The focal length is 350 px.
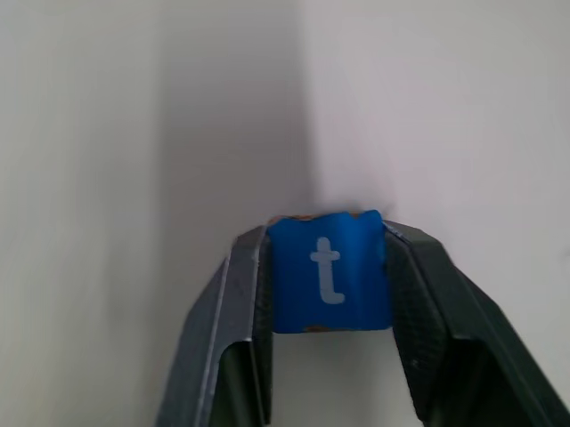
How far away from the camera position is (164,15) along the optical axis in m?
0.123

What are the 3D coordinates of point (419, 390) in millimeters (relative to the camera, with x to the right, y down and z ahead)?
(27, 35, 67)

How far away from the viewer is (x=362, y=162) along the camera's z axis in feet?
0.361

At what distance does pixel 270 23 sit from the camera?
0.393 feet

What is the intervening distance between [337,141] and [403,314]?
0.058 metres

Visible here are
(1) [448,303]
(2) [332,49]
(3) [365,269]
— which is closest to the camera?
(1) [448,303]

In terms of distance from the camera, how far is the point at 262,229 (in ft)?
0.304

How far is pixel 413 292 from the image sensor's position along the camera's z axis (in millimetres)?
70

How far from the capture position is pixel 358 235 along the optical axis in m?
0.091

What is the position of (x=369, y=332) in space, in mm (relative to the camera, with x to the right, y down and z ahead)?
(25, 33, 98)

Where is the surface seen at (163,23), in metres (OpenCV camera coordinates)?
(-0.041, -0.067, 0.123)

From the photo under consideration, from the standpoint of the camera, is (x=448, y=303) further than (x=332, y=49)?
No

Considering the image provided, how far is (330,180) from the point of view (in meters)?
0.110

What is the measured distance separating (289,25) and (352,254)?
0.082 metres

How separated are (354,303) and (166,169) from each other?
0.230 ft

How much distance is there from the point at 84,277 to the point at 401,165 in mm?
104

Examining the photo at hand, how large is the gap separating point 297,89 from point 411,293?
0.075 metres

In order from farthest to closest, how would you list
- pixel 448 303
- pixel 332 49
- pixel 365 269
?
pixel 332 49, pixel 365 269, pixel 448 303

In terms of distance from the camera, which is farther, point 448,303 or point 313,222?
point 313,222

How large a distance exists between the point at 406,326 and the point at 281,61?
0.296 feet

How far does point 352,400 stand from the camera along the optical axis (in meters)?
0.087

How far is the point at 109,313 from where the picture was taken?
104 mm
